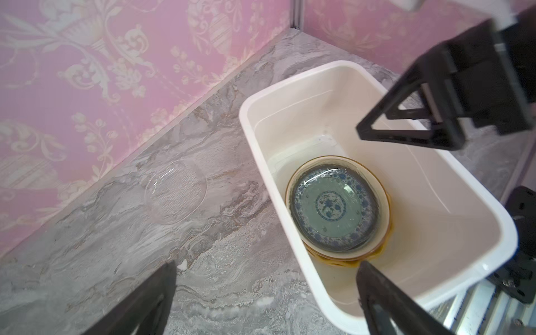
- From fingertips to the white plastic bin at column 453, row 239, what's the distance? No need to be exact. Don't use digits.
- Twenty-nine centimetres
